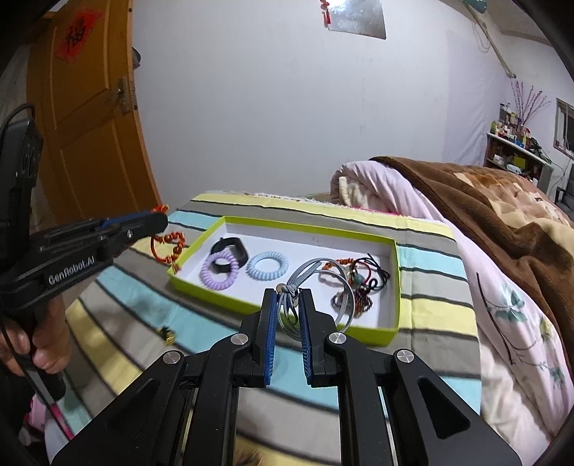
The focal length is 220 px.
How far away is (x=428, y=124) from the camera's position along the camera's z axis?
1196mm

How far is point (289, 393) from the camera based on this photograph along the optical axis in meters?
0.167

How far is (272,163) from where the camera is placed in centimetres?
128.3

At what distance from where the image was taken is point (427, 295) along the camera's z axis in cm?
23.3

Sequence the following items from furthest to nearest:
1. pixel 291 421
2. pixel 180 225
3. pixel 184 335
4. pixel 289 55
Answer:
pixel 289 55, pixel 180 225, pixel 184 335, pixel 291 421

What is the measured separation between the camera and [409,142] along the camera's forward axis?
4.199ft

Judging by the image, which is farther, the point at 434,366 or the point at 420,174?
the point at 420,174

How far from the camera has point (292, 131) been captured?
1.178 metres

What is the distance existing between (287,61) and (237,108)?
397 millimetres

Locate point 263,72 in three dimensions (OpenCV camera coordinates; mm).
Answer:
(-118, -923, 949)

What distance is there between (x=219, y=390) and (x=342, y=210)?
1.306 feet

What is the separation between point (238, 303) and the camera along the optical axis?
0.744ft

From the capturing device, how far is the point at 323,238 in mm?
326

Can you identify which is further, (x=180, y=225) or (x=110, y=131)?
(x=110, y=131)

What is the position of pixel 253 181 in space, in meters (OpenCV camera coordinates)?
(-0.197, -0.367, 1.337)

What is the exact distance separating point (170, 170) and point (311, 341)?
1.430 meters

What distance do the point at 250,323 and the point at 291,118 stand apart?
50.40 inches

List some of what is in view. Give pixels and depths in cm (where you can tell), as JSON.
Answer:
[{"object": "blue coil tie", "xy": [267, 265]}, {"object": "striped cloth", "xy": [118, 319], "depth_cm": 23.1}, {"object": "lime-green tray", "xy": [393, 287], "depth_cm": 23.8}, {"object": "purple coil tie", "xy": [219, 271]}, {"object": "brown blanket", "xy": [502, 222]}, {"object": "grey-blue hair tie", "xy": [316, 287]}]
